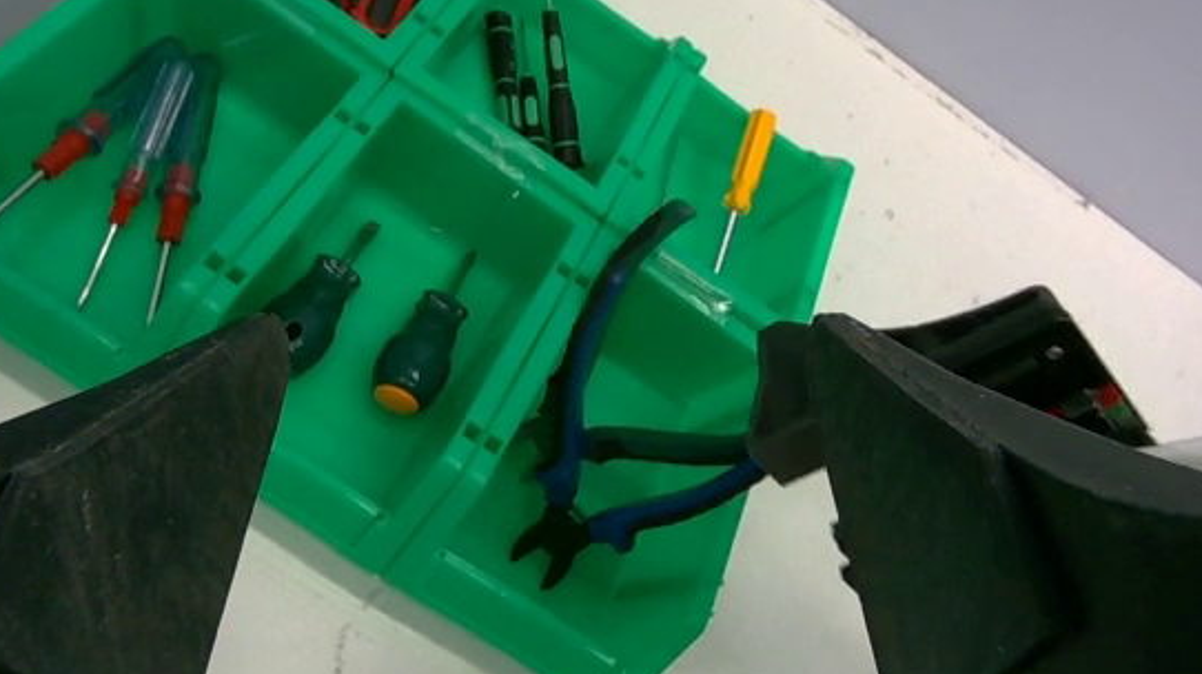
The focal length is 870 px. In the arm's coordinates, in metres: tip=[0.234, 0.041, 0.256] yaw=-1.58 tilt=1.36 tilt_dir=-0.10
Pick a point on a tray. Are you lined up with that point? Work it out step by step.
Tray: at (639, 668)
Spot straight below the gripper: (323, 517)
Gap right in the image ≈ 0.134 m
Gap up in the image ≈ -0.055 m
Image right, in the arm's axes = (cos(yaw), sin(yaw)) = (cos(-1.58), sin(-1.58)) = (-0.009, -1.000)
Image up, in the arm's axes = (-sin(yaw), cos(yaw)) = (1.000, -0.009)
Move = gap right × image right + gap up × image up = 0.134 × (-0.009, -1.000) + (-0.055) × (1.000, -0.009) = (-0.056, -0.134) m
Goal = tip + move = (0.234, 0.041) + (-0.056, -0.134) = (0.178, -0.093) m
Distance to move = √((-0.056)² + (-0.134)²) = 0.145 m
Lined up (within 0.02 m)? 0.145 ≥ 0.02, so no
